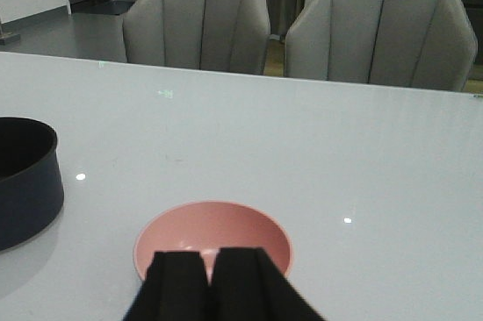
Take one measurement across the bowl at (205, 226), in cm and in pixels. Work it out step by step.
Actual size ≈ 13.1 cm
Edges: (137, 240), (289, 240)
Apparent size = 289 − 137 = 152 px
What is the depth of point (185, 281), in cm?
9.6
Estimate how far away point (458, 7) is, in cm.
108.9
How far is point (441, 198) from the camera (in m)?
0.53
